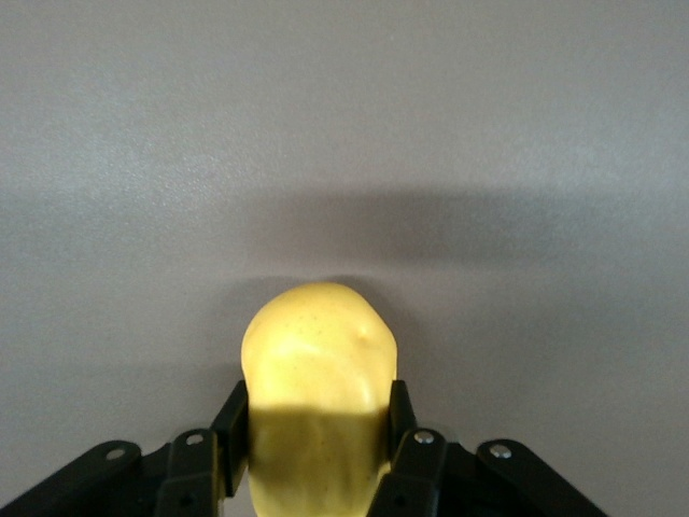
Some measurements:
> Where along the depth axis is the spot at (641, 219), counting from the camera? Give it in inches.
6.7
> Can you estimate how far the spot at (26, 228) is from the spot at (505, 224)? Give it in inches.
7.5
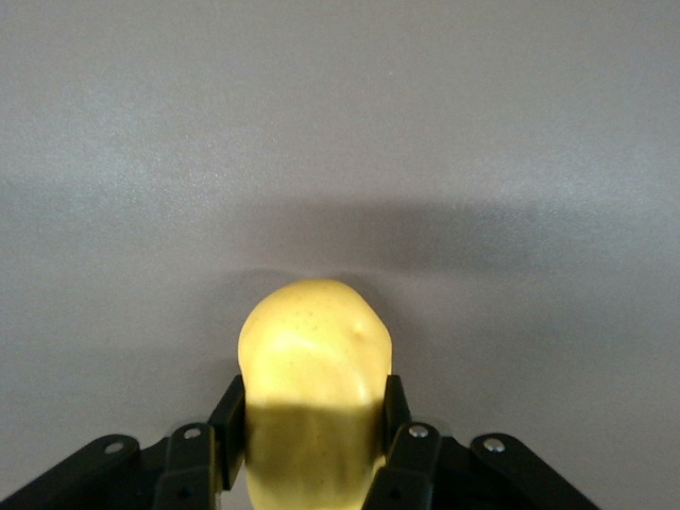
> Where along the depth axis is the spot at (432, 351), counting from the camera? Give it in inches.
7.2
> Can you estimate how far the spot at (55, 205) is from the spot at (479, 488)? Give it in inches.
7.2
